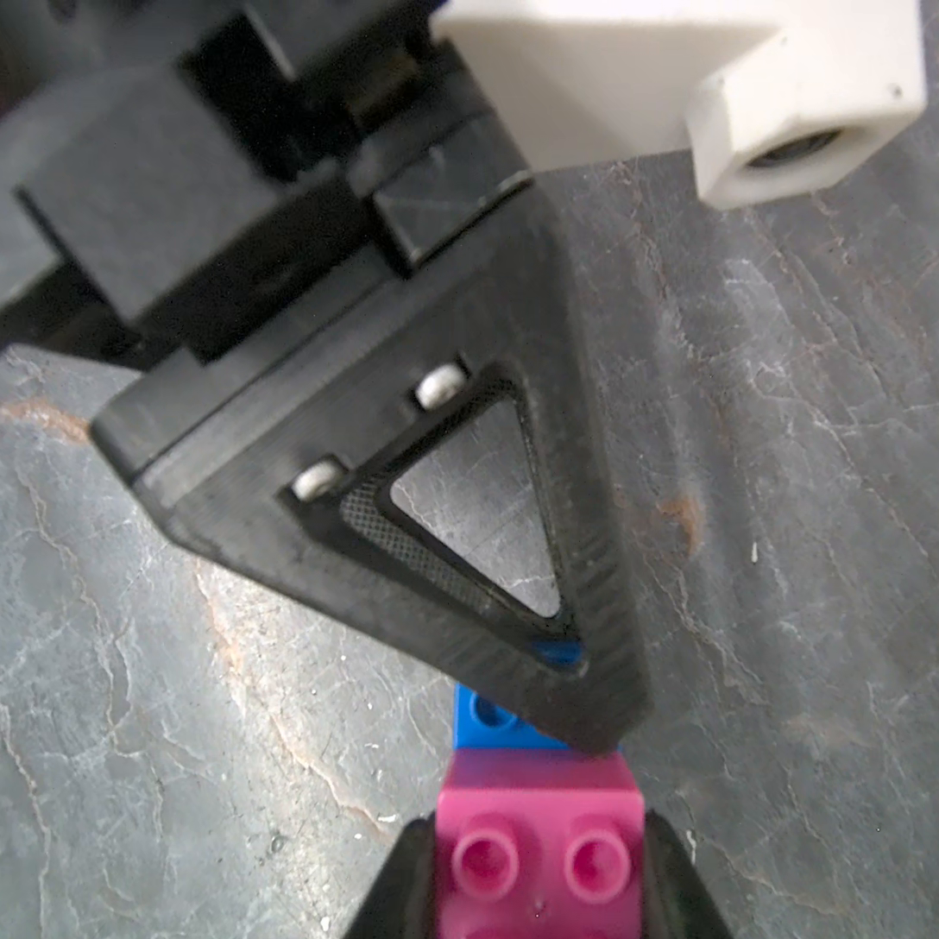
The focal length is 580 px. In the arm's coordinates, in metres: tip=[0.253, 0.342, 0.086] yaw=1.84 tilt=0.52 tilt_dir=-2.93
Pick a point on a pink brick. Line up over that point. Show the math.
Pink brick: at (537, 906)
Spot straight below the gripper: (540, 848)
Gap right in the image ≈ -0.001 m
Gap up in the image ≈ -0.003 m
Image right, in the arm's axes = (cos(yaw), sin(yaw)) = (cos(1.84), sin(1.84)) = (-0.266, 0.964)
Image up, in the arm's axes = (-sin(yaw), cos(yaw)) = (-0.964, -0.266)
Move = gap right · image right + gap up · image up = -0.001 · (-0.266, 0.964) + (-0.003) · (-0.964, -0.266) = (0.003, 0.000) m
Target = tip + move = (0.253, 0.342) + (0.003, 0.000) = (0.256, 0.342) m
Length of the move = √(0.003² + 0.000²) = 0.003 m
Lined up already (within 0.02 m)? 0.003 < 0.02, so yes
